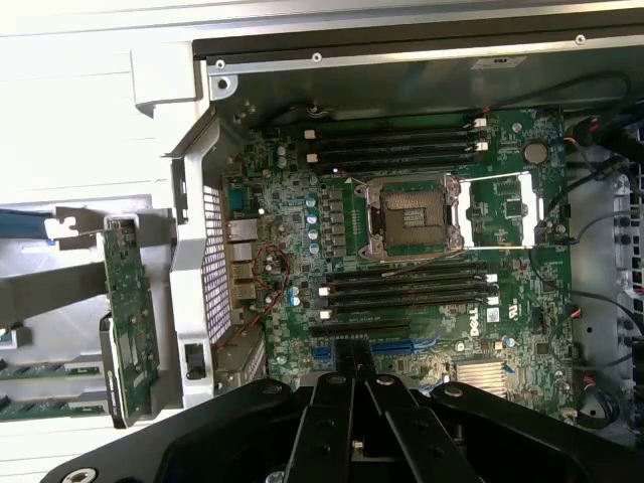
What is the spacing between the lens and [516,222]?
0.355 metres

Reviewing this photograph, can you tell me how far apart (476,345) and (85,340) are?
1.209 ft

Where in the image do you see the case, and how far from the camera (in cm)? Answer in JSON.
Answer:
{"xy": [191, 263], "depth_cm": 21.1}

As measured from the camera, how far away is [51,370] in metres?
0.361

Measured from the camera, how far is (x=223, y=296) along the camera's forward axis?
1.005 feet

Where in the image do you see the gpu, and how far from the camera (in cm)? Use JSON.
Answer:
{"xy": [129, 301], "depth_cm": 32.1}

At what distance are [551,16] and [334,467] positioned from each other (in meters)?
0.236

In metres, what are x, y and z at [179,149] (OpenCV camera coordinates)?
(-0.076, -0.052, 0.213)

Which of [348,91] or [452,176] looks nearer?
[348,91]

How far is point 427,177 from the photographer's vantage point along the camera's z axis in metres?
0.354

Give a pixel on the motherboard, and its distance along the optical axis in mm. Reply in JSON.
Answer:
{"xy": [508, 205], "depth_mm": 355}

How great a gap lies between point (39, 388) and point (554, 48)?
49.2cm

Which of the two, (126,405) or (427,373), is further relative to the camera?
(427,373)

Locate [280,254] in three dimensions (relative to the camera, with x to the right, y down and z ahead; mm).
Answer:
(-37, 7, 357)

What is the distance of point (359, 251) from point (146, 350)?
0.206 m

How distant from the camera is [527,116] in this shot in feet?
1.150

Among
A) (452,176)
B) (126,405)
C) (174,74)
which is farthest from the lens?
(452,176)

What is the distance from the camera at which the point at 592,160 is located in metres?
0.357

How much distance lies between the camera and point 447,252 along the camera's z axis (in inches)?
13.96

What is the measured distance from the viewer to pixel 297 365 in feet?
1.197
